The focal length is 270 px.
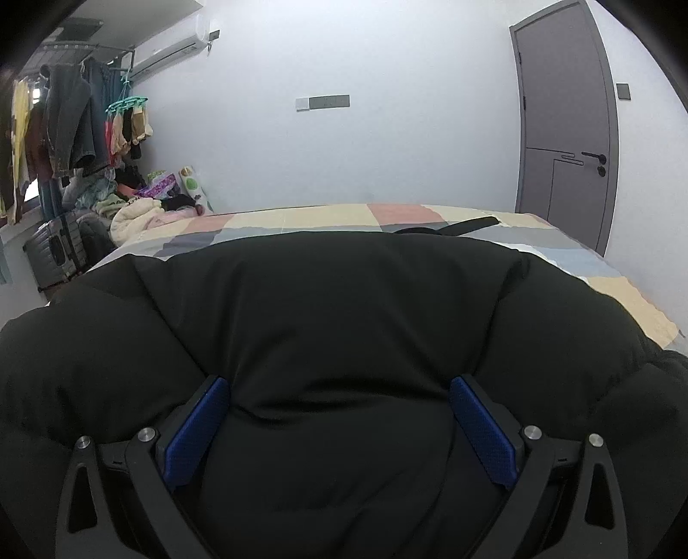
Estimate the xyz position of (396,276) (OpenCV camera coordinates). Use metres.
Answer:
(0.025, -0.012, 0.121)

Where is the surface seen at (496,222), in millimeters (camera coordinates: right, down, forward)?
(461, -235, 668)

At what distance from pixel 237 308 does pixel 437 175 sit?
5.945ft

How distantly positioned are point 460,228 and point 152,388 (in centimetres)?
66.7

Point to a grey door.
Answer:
[567, 128]

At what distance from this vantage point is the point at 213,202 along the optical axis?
1.706 m

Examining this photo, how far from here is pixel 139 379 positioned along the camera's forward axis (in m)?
0.095

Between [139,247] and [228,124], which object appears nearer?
[139,247]

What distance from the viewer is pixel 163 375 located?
0.337ft

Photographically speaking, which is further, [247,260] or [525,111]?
[525,111]

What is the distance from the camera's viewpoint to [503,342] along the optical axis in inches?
4.14

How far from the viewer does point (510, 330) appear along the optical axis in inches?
4.20

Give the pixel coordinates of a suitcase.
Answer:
[56,254]

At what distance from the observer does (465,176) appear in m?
1.535

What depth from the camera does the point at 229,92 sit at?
49.54 inches

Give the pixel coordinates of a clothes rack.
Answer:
[128,58]

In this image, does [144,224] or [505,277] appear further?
[144,224]

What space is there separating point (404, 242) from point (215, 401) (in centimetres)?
11.7

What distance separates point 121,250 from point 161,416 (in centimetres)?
99.0

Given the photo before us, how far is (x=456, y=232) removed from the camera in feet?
1.868
